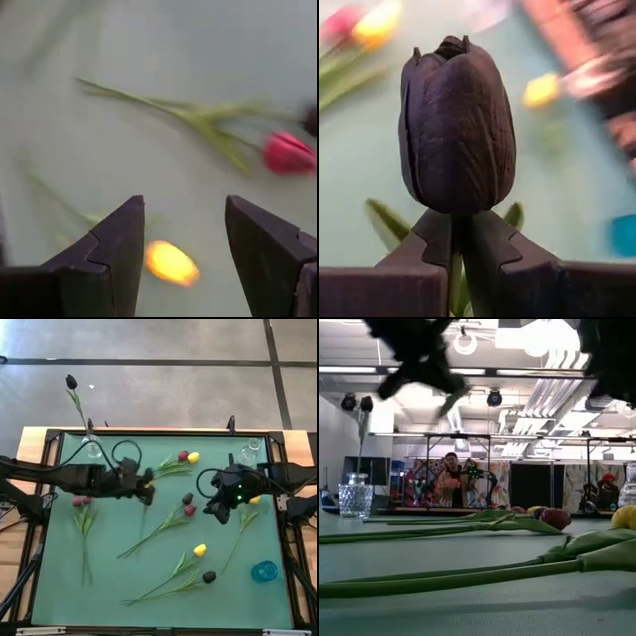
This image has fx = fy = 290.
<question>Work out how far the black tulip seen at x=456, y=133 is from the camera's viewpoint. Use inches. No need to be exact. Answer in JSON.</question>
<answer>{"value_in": 3}</answer>
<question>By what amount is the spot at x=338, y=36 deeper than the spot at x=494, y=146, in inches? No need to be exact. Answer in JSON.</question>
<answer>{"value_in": 8}</answer>
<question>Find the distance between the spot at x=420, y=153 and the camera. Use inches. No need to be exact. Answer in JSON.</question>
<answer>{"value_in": 3}</answer>
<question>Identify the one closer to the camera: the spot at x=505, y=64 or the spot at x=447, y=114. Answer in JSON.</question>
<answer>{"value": "spot at x=447, y=114"}</answer>
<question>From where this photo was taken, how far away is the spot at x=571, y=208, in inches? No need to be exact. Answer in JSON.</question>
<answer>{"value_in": 18}</answer>
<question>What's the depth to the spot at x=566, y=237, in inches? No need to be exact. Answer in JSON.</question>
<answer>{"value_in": 17}</answer>
